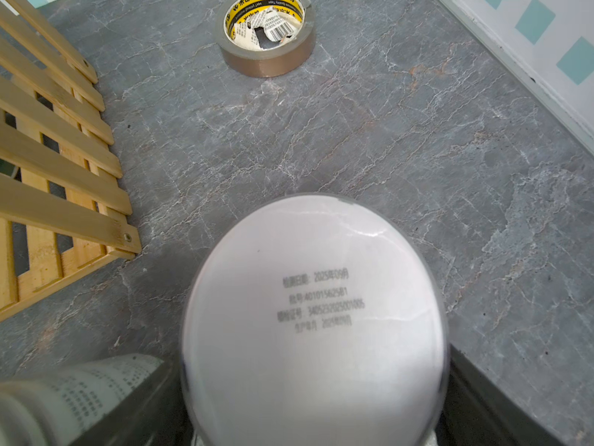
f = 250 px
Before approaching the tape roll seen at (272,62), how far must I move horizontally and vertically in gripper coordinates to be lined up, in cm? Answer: 4.1 cm left / 10.4 cm up.
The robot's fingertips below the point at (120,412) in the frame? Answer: No.
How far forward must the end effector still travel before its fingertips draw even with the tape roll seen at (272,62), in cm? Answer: ~21.0 cm.
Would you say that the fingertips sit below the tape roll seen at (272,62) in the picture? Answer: Yes.
